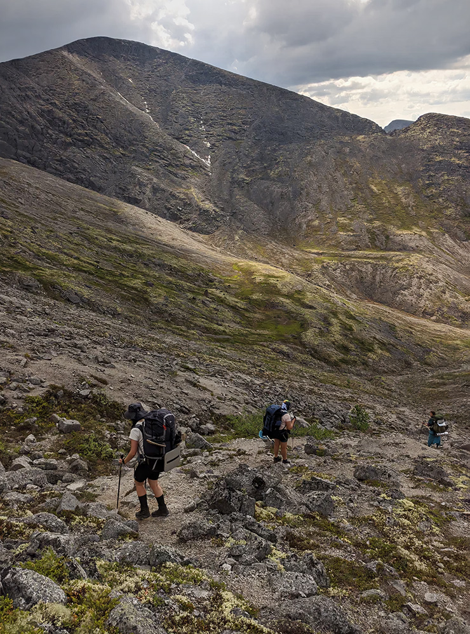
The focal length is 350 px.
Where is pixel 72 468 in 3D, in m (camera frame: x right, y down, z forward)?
(-6.22, 5.79, 13.36)

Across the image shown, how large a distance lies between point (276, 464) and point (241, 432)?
6183 mm

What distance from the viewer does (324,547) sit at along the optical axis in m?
9.91

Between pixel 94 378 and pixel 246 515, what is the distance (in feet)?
48.8

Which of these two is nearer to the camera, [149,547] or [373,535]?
[149,547]

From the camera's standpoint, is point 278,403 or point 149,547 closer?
point 149,547

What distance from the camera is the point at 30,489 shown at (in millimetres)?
10781

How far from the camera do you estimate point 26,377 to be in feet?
64.1

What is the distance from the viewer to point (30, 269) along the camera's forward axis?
56.4m

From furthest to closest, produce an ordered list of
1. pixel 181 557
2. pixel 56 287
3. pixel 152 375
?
1. pixel 56 287
2. pixel 152 375
3. pixel 181 557

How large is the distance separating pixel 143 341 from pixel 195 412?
18.2 meters

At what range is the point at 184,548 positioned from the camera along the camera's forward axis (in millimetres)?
9102

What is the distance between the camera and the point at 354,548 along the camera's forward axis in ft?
32.6

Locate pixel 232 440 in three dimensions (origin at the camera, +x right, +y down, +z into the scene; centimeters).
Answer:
(-18, 766, 2167)

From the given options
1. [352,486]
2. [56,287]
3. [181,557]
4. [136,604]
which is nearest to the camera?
[136,604]

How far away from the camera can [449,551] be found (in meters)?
10.3

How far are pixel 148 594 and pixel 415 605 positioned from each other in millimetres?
5851

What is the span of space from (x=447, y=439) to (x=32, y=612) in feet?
113

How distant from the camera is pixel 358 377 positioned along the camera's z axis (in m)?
64.9

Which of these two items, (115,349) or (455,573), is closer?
(455,573)

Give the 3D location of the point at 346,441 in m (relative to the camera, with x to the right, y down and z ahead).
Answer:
(8.08, 9.00, 25.36)

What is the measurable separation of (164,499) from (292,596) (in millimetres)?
5066

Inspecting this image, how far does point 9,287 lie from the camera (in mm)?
42938
